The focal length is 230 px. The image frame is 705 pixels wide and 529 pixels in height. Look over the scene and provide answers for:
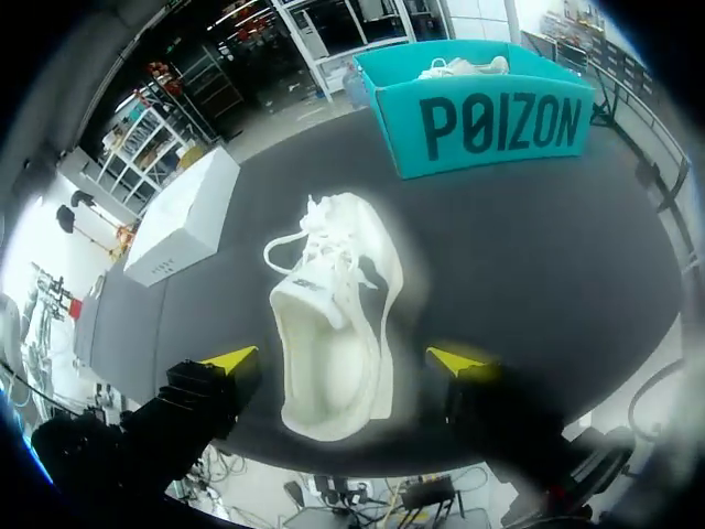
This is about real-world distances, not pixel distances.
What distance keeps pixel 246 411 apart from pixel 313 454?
119 mm

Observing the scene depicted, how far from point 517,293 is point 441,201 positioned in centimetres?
16.5

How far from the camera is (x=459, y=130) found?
0.825 ft

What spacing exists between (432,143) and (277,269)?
29.5 centimetres

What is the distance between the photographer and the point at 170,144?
238.7cm

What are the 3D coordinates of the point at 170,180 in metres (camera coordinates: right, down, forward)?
(-2.362, -1.179, 2.335)

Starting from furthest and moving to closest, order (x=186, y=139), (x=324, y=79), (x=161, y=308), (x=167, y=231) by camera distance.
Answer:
(x=186, y=139), (x=324, y=79), (x=161, y=308), (x=167, y=231)

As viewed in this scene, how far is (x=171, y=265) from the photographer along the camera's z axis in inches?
17.75

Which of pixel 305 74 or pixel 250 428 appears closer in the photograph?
pixel 250 428

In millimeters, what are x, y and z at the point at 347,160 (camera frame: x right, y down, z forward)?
(5, -203, 411)

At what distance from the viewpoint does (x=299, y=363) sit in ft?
0.583

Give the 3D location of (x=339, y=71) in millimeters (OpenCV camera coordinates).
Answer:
(-54, -2244, 1962)

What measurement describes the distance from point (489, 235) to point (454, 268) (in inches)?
2.73

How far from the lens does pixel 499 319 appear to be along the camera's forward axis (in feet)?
0.697

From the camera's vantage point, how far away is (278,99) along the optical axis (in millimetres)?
3088

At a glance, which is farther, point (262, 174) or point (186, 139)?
point (186, 139)

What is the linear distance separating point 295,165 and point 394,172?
0.228m

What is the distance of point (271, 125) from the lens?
2.575 metres

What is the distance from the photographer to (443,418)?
0.626 feet

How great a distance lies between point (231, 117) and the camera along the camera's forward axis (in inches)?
137.73

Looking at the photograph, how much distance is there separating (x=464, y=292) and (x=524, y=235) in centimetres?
12.2

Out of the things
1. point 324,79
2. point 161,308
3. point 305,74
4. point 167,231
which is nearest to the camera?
point 167,231

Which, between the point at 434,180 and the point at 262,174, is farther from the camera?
the point at 262,174
